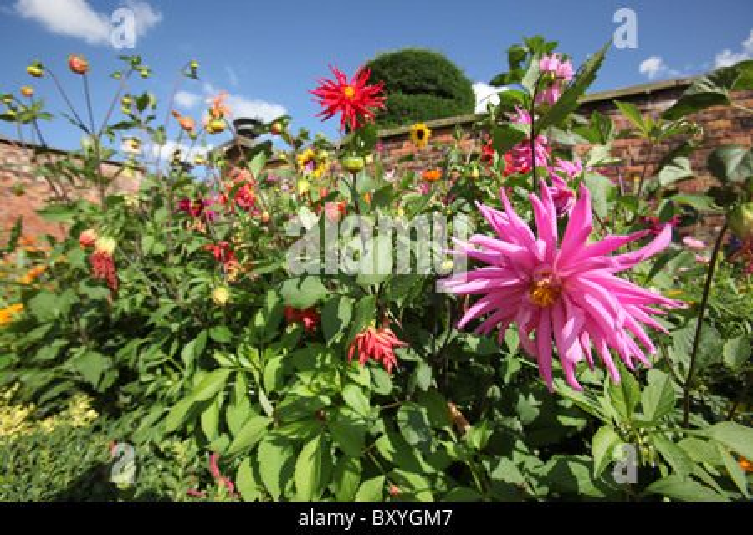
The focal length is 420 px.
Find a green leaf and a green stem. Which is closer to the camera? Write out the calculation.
Green leaf: pixel (573, 91), depth ≈ 34.1 cm
Green stem: pixel (700, 326), depth ≈ 42.9 cm
Depths: 34.1 < 42.9
Closer to the camera: green leaf
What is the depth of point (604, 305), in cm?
31.4
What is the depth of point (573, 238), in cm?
31.2
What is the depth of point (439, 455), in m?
0.529
